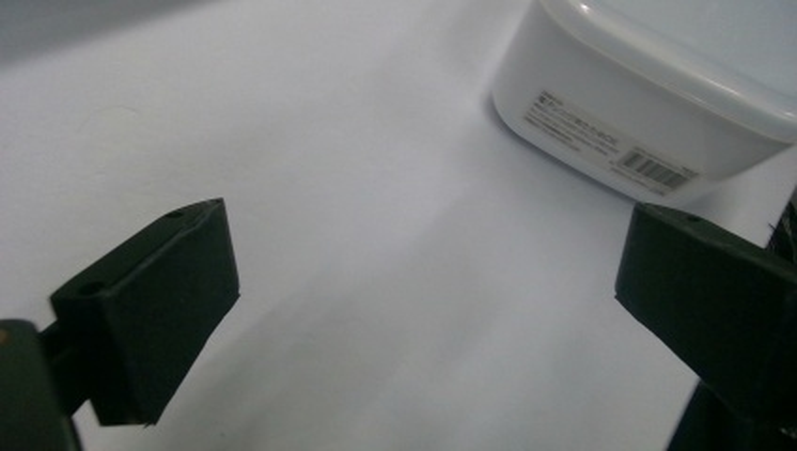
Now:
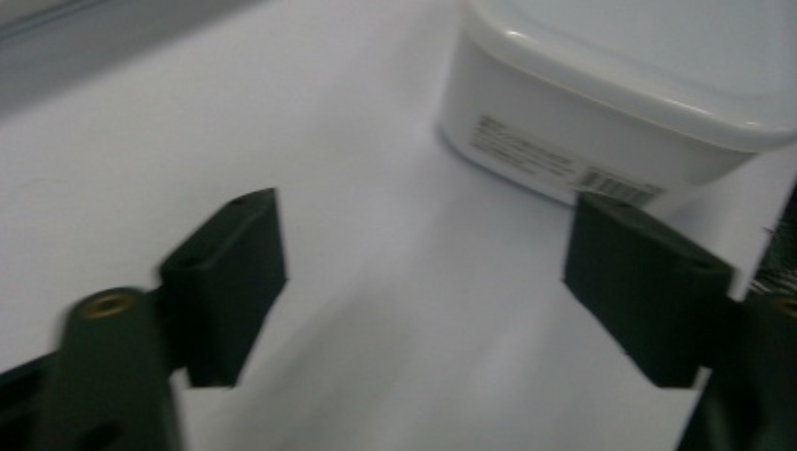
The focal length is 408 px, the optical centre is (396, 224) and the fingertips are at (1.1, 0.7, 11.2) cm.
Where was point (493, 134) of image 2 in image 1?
[548, 109]
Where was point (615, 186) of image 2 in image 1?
[654, 168]
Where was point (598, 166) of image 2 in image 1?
[642, 147]
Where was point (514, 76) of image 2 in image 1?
[581, 53]
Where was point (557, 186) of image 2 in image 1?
[598, 165]
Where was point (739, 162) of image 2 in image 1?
[774, 152]
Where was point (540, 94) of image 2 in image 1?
[603, 74]
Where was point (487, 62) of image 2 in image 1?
[557, 36]
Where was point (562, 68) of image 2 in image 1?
[630, 50]
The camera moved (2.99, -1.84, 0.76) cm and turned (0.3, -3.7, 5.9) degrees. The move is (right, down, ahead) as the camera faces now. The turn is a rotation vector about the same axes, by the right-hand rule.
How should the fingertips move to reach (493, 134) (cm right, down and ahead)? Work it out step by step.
In image 1: (548, 109)
Lens distortion: small
Corrected for the turn = (548, 109) rotated by (-0.3, 3.7, -5.9) degrees = (565, 92)
Parallax in x = 565 - 493 = 72 px
Pixels from centre = 565 - 396 = 169 px
Depth = (focal length * move right - pixels from centre * move ahead) / parallax = (408 * 2.99 - 169 * 0.76) / 72 = (1219.92 - 128.44) / 72 = 1091.48 / 72 = 15.2 cm
Right of the camera = (x - centre x) * depth / focal length = (493 - 396) * 15.2 / 408 = 3.6 cm
Down from the camera = (y - centre y) * depth / focal length = (134 - 224) * 15.2 / 408 = -3.4 cm
From the fingertips = (right, down, depth) - fingertips = (3.6, -3.4, 15.2) - (1.1, 0.7, 11.2) = (2.5, -4.1, 4.0) cm
Would closing now pinch that exact spot? no
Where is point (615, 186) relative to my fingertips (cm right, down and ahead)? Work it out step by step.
In image 1: (654, 168)
Lens distortion: small
Corrected for the turn = (654, 168) rotated by (-0.3, 3.7, -5.9) degrees = (685, 139)
Parallax in x = 685 - 615 = 70 px
Pixels from centre = 685 - 396 = 289 px
Depth = (focal length * move right - pixels from centre * move ahead) / parallax = (408 * 2.99 - 289 * 0.76) / 70 = (1219.92 - 219.64) / 70 = 1000.28 / 70 = 14.3 cm
Right of the camera = (x - centre x) * depth / focal length = (615 - 396) * 14.3 / 408 = 7.7 cm
Down from the camera = (y - centre y) * depth / focal length = (186 - 224) * 14.3 / 408 = -1.3 cm
From the fingertips = (right, down, depth) - fingertips = (7.7, -1.3, 14.3) - (1.1, 0.7, 11.2) = (6.6, -2.0, 3.1) cm
Would closing now pinch that exact spot? no
